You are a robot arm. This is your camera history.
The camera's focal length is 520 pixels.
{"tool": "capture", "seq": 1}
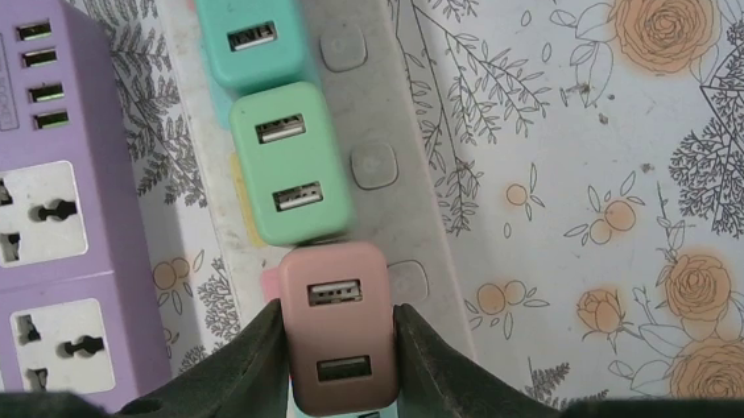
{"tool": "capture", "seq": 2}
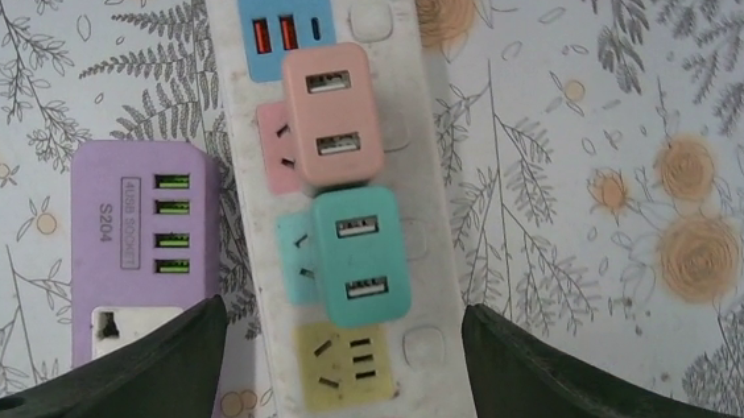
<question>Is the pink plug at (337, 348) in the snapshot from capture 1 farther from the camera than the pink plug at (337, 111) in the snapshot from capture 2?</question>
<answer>No</answer>
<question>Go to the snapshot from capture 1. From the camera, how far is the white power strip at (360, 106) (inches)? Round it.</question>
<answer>7 inches</answer>
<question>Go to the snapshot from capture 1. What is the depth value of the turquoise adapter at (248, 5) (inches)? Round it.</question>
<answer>5 inches</answer>
